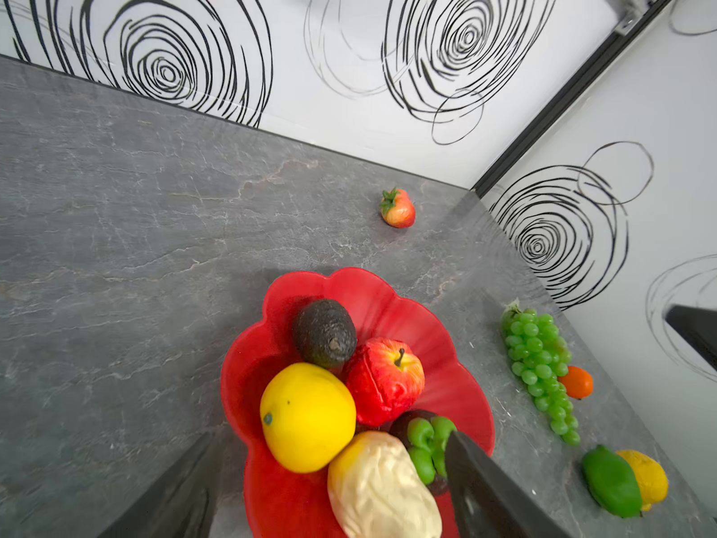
Prompt: Would you say the lime at x=611, y=482 is behind the surface at x=32, y=439, depth-wise, from the camera's view? (yes/no)
Response: yes

Prompt: nearer the camera? the surface at x=101, y=455 or the orange at x=577, y=382
Reply in plain English.
Response: Of the surface at x=101, y=455 and the orange at x=577, y=382, the shallower in depth is the surface at x=101, y=455.

Prompt: The grapes at x=540, y=370 — depth? Roughly is fine. Reply in plain English.
Response: The image puts the grapes at x=540, y=370 at a depth of 43 cm.

Prompt: Of the surface at x=531, y=136 and the surface at x=165, y=291, which has the smaller depth? Reply in plain English.
Response: Of the two, the surface at x=531, y=136 and the surface at x=165, y=291, the one nearest the camera is the surface at x=165, y=291.

Prompt: How far into the scene is the surface at x=507, y=418, counting from the camera? Roughly is fine. Reply in plain English.
Response: Seen from the camera, the surface at x=507, y=418 lies at a depth of 39 cm.

Prompt: Less than 130 cm between the lens and the surface at x=692, y=67? (yes/no)
Response: yes

Prompt: Give me the direct distance from the surface at x=692, y=67 to the surface at x=101, y=455. Roughly is fine. Reply in plain English.
Response: The distance separating the surface at x=692, y=67 and the surface at x=101, y=455 is roughly 96 cm.

Prompt: Need depth of the surface at x=67, y=207 from the camera. Roughly is fine. Reply in plain English.
Response: From the viewpoint of this photo, the surface at x=67, y=207 is 26 cm away.

